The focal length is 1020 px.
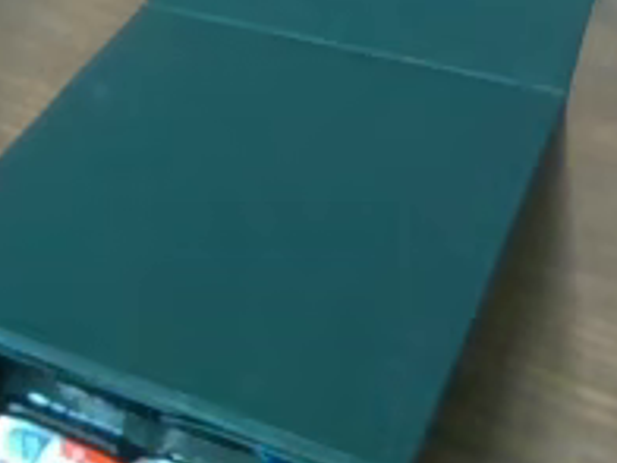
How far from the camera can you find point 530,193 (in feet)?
1.316

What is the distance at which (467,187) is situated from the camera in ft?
1.244

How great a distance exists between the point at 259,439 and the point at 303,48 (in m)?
0.189

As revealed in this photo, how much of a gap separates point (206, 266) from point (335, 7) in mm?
147

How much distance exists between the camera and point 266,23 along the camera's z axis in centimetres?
45.6

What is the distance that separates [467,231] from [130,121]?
5.86 inches

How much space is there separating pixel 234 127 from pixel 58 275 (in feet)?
0.304

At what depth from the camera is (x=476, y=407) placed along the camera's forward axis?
383mm

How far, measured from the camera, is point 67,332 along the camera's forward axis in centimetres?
35.2

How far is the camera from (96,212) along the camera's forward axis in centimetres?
38.8

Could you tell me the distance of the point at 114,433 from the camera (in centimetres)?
40.2

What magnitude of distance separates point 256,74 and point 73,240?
4.32 inches

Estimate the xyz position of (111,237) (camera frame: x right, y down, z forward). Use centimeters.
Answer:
(-7.1, 0.1, 37.8)

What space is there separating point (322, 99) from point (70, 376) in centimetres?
14.8

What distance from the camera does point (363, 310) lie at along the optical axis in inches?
13.61

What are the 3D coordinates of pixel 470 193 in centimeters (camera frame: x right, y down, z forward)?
(6.0, -1.4, 37.6)

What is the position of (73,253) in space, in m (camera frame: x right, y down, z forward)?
(-0.084, 0.007, 0.375)

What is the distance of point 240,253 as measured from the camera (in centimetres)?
36.8
